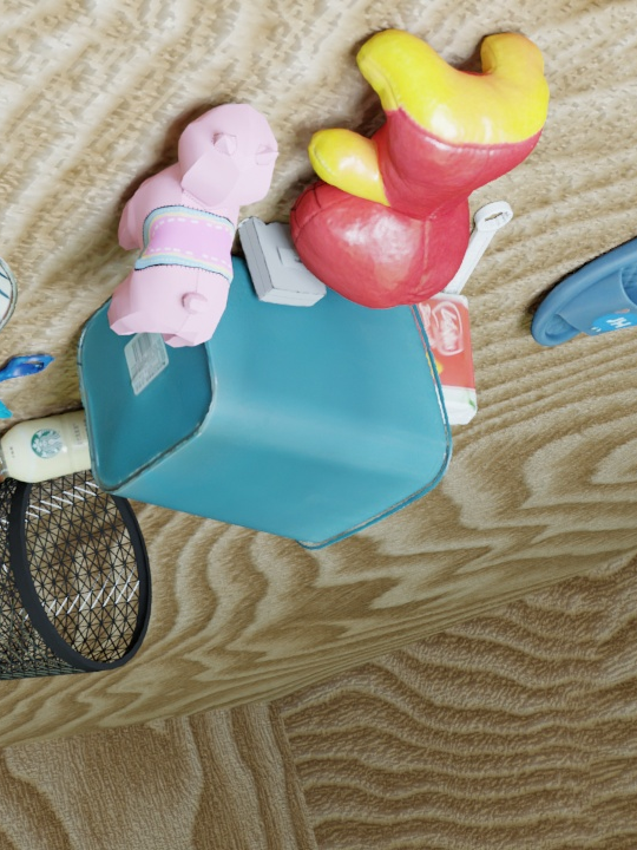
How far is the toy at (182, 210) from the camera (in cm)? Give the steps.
Opposite edges: (230, 104), (147, 332)
Actual span ≈ 14.9 cm
Apparent span = √((230 − 147)² + (332 − 104)²) = 243 px
Focal length ≈ 1080 px
Depth = focal length × actual span ÷ apparent span = 1080 × 14.9 ÷ 243 = 66.2 cm
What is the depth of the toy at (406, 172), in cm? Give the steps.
Opposite edges: (504, 33), (360, 305)
Actual span ≈ 20.0 cm
Apparent span = √((504 − 360)² + (305 − 33)²) = 308 px
Depth = focal length × actual span ÷ apparent span = 1080 × 20.0 ÷ 308 = 70.1 cm
